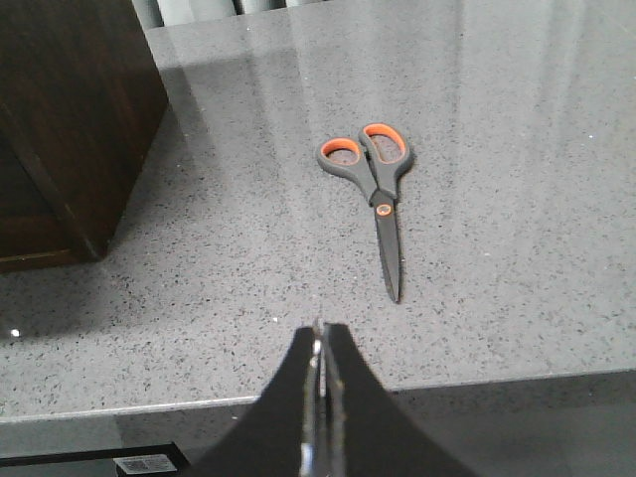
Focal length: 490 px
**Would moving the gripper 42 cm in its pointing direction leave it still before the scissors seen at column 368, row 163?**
no

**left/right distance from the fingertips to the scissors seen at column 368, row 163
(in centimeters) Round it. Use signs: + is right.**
4

